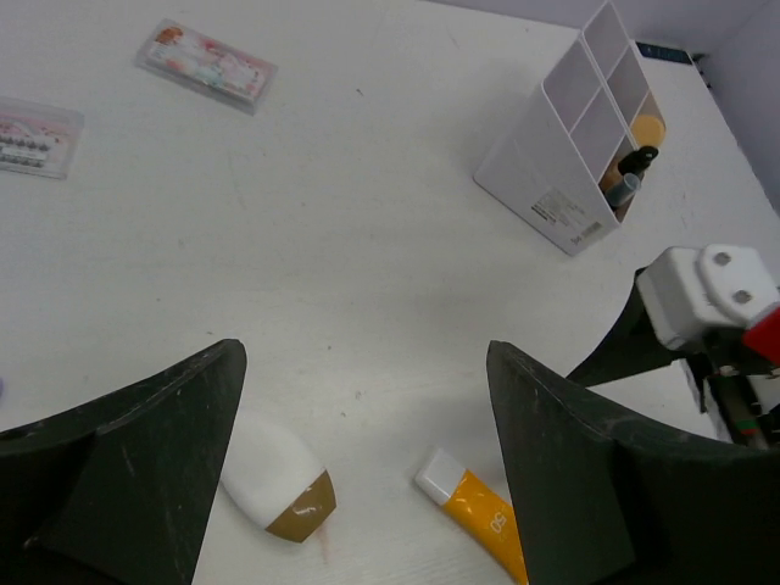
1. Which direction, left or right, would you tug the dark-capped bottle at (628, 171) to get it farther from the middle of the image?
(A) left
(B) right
B
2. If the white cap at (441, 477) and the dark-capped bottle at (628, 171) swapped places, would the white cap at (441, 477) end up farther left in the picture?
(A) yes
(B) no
B
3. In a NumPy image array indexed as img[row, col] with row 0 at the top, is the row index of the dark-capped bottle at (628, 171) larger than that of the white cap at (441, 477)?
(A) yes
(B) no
B
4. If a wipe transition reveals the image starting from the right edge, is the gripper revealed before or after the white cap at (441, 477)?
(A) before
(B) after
B
